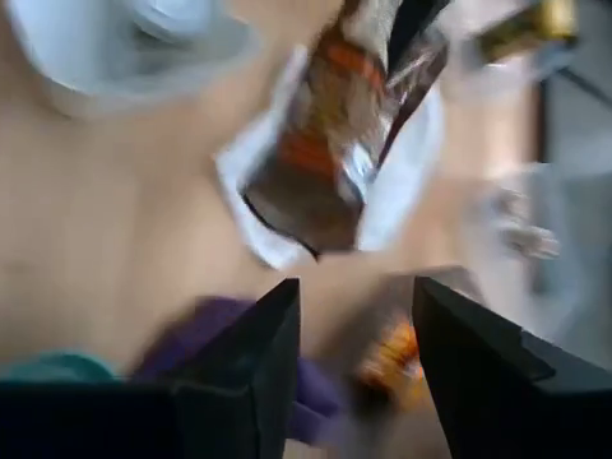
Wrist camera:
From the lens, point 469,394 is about 2.9 inches away.
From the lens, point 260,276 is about 14.3 inches away.
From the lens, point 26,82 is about 11.4 inches away.
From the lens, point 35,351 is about 11.0 inches away.
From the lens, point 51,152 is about 11.6 inches away.
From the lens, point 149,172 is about 12.8 inches away.
